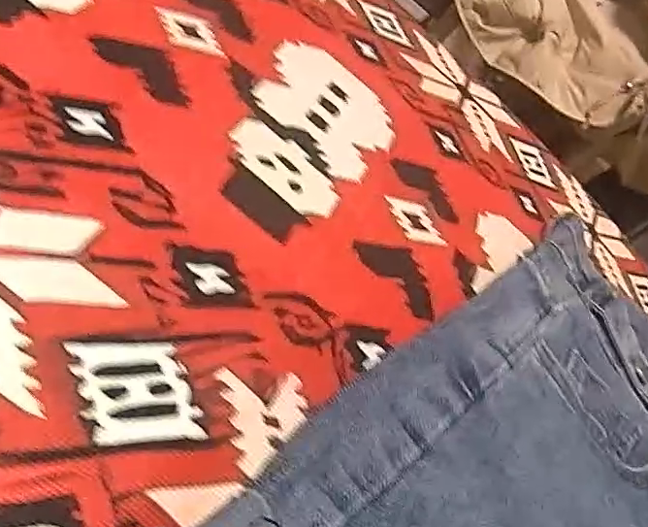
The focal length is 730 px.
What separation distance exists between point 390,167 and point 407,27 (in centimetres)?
15.4

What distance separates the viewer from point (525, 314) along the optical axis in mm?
310

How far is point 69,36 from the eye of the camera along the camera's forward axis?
23.9cm

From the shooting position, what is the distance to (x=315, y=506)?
0.622 ft

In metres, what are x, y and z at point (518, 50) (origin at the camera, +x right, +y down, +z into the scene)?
(0.268, -0.293, 0.932)

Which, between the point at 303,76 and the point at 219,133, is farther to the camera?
the point at 303,76

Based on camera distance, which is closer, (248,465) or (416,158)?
(248,465)

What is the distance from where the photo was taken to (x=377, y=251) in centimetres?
27.7

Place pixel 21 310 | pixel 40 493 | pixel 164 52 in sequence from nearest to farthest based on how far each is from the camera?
1. pixel 40 493
2. pixel 21 310
3. pixel 164 52

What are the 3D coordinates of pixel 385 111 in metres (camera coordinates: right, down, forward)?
(0.031, -0.075, 0.349)

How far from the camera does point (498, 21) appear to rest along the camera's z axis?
917 mm

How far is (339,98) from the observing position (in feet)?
1.076

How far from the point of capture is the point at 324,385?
22.5cm

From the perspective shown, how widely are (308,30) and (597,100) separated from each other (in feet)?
2.348

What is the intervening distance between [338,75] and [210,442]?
0.212m

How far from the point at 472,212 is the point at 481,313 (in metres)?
0.076

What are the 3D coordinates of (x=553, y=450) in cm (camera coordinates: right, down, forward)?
(9.3, 7.1, 27.2)

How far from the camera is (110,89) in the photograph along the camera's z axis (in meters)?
0.236

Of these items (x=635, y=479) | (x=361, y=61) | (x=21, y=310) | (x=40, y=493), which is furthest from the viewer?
(x=361, y=61)

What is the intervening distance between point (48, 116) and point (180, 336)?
0.083m

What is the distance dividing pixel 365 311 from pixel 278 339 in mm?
44

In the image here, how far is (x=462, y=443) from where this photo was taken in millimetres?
242
